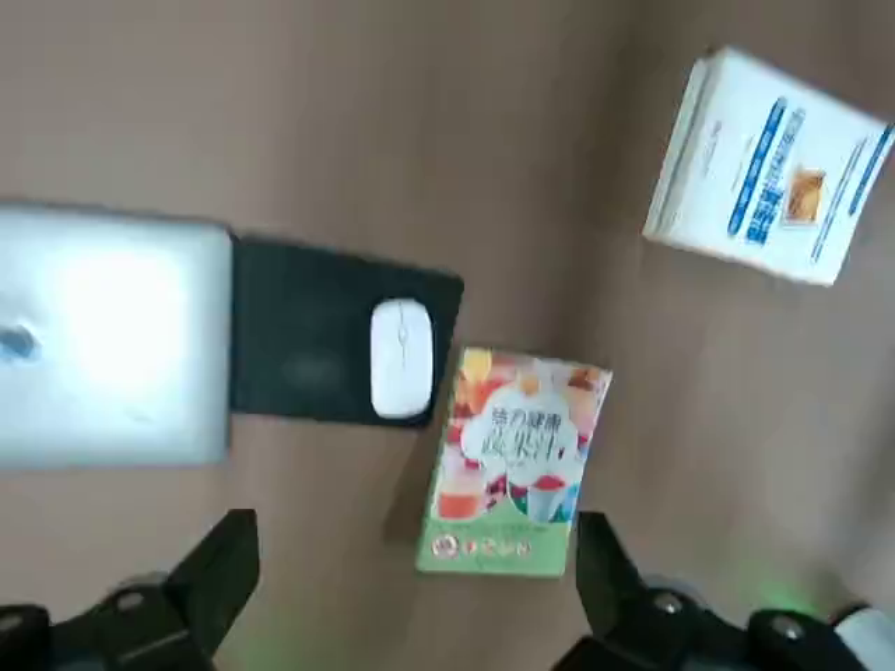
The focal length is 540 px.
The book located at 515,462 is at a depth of 574 millimetres.
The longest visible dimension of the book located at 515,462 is 245 millimetres.
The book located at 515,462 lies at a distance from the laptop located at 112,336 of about 389 millimetres.
